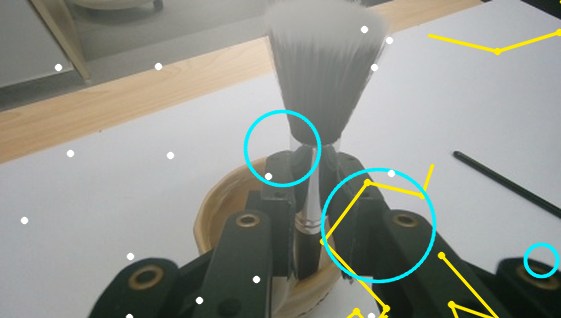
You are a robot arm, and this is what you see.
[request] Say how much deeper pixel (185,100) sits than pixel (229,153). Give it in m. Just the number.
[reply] 0.06
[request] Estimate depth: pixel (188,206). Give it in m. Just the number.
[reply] 0.22
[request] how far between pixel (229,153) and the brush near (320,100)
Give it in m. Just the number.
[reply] 0.18
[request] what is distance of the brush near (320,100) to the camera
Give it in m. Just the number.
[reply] 0.07
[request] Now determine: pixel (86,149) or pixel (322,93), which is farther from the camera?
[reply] pixel (86,149)
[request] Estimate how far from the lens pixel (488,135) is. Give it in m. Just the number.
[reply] 0.27
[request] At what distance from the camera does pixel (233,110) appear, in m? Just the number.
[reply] 0.28
